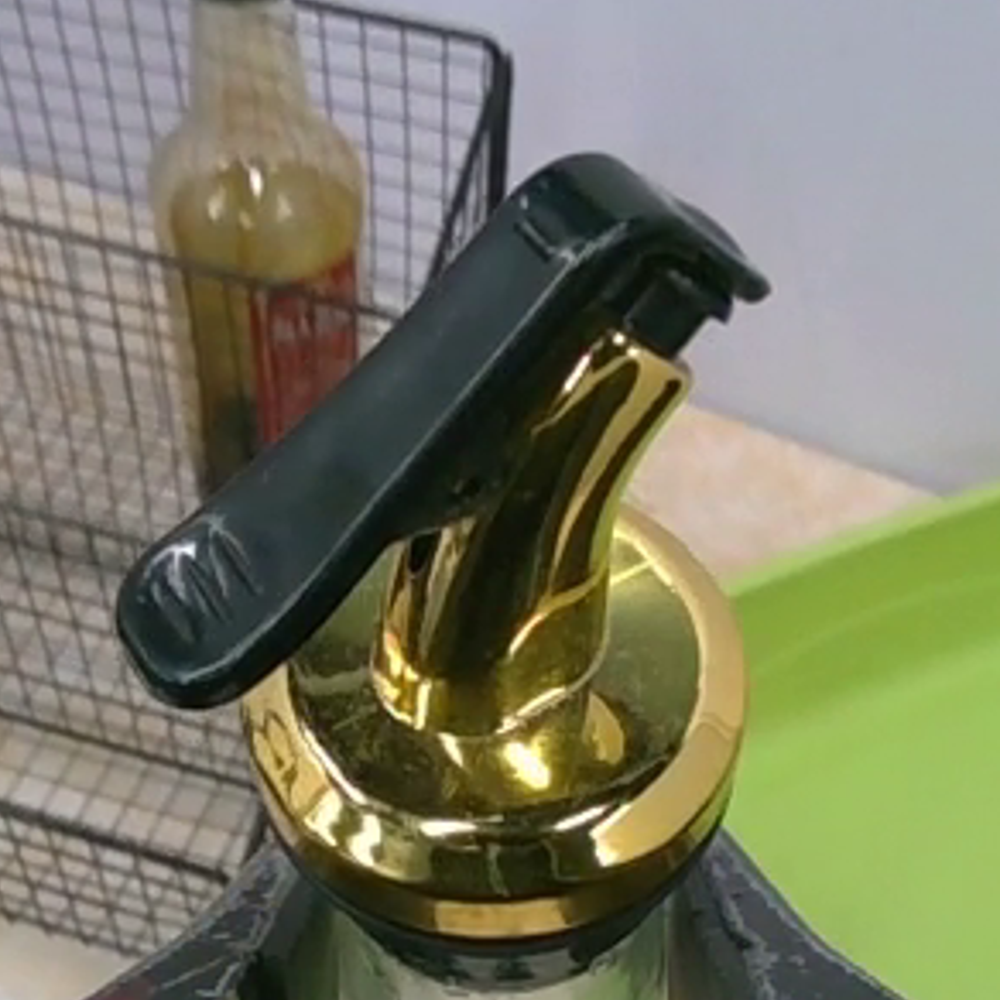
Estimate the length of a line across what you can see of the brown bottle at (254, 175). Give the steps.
True span: about 6.1 cm
Edges: (153, 193), (356, 159)
Apparent span = sqrt((356 - 153)^2 + (193 - 159)^2) = 206 px
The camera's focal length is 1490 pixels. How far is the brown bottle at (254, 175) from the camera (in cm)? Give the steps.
Distance = focal length * true span / apparent span = 1490 * 6.1 / 206 = 44.1 cm
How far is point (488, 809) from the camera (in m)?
0.09
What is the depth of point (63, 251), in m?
0.74
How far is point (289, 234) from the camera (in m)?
0.43
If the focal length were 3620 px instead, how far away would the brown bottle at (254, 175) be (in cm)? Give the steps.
Distance = focal length * true span / apparent span = 3620 * 6.1 / 206 = 107.2 cm
